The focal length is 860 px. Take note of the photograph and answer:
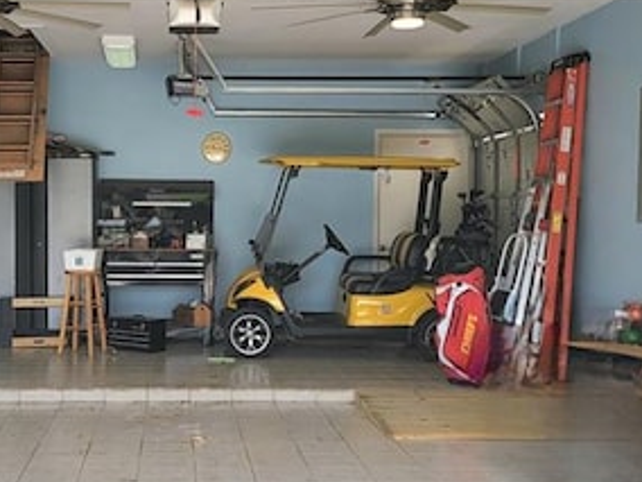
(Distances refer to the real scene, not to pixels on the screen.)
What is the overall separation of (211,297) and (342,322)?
125 cm

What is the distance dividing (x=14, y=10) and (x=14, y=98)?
7.33 feet

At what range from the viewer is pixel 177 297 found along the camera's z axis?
855 cm

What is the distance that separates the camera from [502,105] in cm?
803

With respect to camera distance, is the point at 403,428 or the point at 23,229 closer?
the point at 403,428

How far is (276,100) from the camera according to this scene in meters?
8.62

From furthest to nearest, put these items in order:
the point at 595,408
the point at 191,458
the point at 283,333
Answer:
the point at 283,333 → the point at 595,408 → the point at 191,458

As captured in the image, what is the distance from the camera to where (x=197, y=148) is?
856 centimetres

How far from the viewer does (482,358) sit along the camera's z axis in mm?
6421

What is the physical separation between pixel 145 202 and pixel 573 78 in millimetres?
4024

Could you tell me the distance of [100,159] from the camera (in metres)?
8.34

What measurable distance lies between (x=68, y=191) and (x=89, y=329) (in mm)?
1366

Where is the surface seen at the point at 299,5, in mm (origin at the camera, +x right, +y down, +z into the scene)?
(-161, -1652, 6071)

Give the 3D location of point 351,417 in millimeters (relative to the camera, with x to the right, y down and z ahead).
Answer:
(180, 1134, 5662)

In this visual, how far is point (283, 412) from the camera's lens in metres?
5.73

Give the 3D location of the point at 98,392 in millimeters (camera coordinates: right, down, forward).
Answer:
(-1548, 1058, 5842)

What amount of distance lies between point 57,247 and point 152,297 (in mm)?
1117

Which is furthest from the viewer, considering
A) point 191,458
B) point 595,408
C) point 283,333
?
point 283,333

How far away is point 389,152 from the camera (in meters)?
8.97

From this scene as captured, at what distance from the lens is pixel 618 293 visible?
6323 millimetres

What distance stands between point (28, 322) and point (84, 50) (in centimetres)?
259

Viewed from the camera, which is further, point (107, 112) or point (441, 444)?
point (107, 112)

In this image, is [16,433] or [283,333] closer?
[16,433]
